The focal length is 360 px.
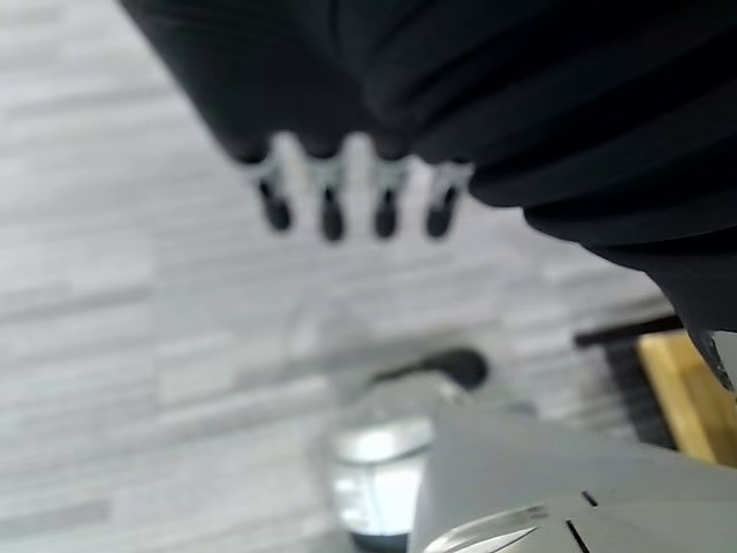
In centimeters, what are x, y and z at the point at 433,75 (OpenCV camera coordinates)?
(1.1, -4.2, 6.8)

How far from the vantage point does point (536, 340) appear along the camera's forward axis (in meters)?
0.52

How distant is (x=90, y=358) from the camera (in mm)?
460

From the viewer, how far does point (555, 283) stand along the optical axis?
0.55 m

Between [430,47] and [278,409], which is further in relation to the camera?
[278,409]

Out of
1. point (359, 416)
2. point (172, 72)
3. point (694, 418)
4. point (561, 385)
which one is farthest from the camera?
point (561, 385)

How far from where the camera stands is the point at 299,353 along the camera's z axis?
1.591 ft

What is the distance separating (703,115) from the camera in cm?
7.1

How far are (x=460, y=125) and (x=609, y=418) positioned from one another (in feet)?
1.88

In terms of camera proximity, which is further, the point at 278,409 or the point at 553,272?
the point at 553,272

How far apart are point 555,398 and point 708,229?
47.3cm

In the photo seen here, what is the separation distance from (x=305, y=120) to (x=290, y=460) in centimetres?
44.6

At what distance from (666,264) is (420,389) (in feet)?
0.73

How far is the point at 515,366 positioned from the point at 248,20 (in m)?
0.52

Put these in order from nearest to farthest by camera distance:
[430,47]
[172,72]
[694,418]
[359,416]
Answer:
[430,47], [172,72], [359,416], [694,418]

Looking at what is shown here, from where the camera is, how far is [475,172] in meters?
0.10

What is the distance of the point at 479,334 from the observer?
0.52 metres

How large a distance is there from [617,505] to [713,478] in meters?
0.03

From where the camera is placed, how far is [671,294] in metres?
0.14

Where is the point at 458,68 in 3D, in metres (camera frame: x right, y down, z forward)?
(0.015, -0.042, 0.066)

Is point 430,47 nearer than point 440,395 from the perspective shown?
Yes

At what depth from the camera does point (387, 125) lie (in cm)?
9.5

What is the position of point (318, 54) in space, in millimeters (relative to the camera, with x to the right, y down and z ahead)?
(-13, -52, 78)
